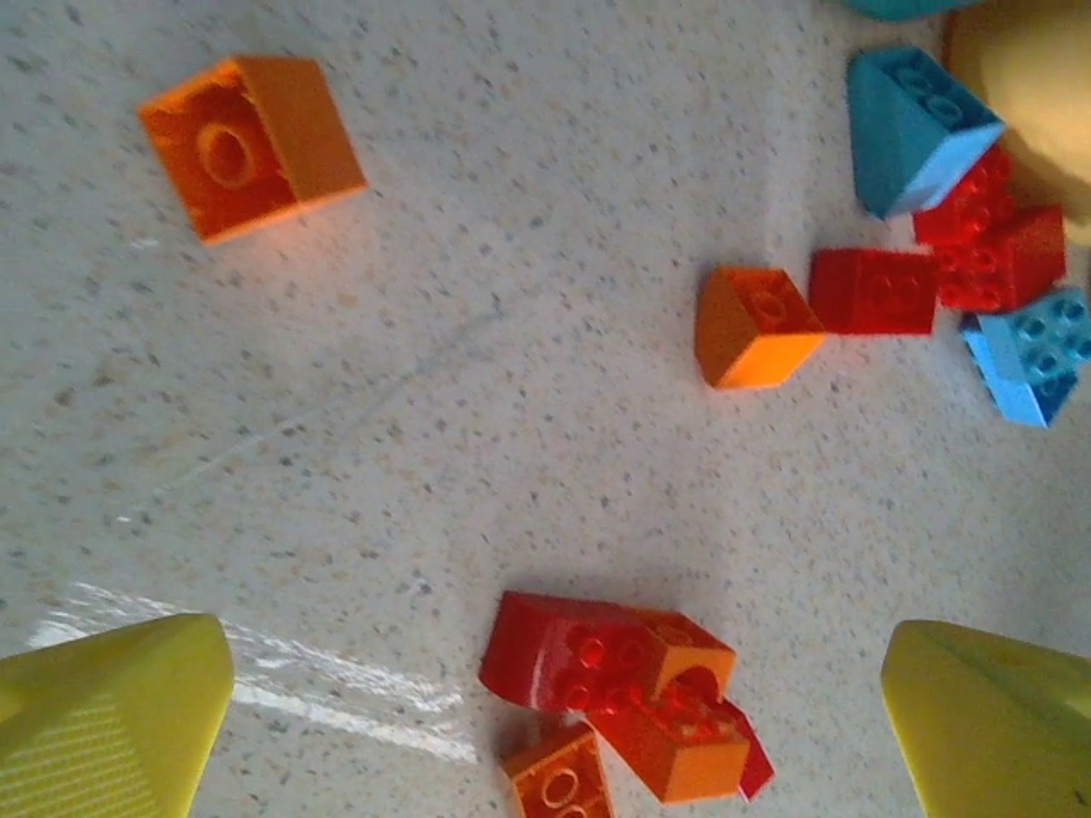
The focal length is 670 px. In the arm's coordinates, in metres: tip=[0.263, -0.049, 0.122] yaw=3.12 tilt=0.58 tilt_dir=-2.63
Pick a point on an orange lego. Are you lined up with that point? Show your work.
Orange lego: at (251, 144)
Where the gripper would land: (362, 462)
Error right in the picture: about -0.026 m
Error up in the picture: about 0.080 m
Picture right, in the arm's axes = (cos(yaw), sin(yaw)) = (cos(3.12), sin(3.12)) = (-1.000, 0.022)
Picture up, in the arm's axes = (-sin(yaw), cos(yaw)) = (-0.022, -1.000)
Move = error right * picture right + error up * picture up = -0.026 * (-1.000, 0.022) + 0.080 * (-0.022, -1.000) = (0.024, -0.081) m
Goal = tip + move = (0.263, -0.049) + (0.024, -0.081) = (0.287, -0.130) m
Length of the move = sqrt(0.024^2 + (-0.081)^2) = 0.084 m
Lined up (within 0.02 m)? 0.084 >= 0.02, so no
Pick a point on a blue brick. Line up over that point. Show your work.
Blue brick: at (923, 128)
Where the gripper would land: (362, 462)
Error right in the picture: about 0.189 m
Error up in the picture: about 0.104 m
Picture right, in the arm's axes = (cos(yaw), sin(yaw)) = (cos(3.12), sin(3.12)) = (-1.000, 0.022)
Picture up, in the arm's axes = (-sin(yaw), cos(yaw)) = (-0.022, -1.000)
Move = error right * picture right + error up * picture up = 0.189 * (-1.000, 0.022) + 0.104 * (-0.022, -1.000) = (-0.191, -0.100) m
Goal = tip + move = (0.263, -0.049) + (-0.191, -0.100) = (0.072, -0.149) m
Length of the move = sqrt((-0.191)^2 + (-0.100)^2) = 0.216 m
Lined up to begin with (within 0.02 m)? 0.216 >= 0.02, so no
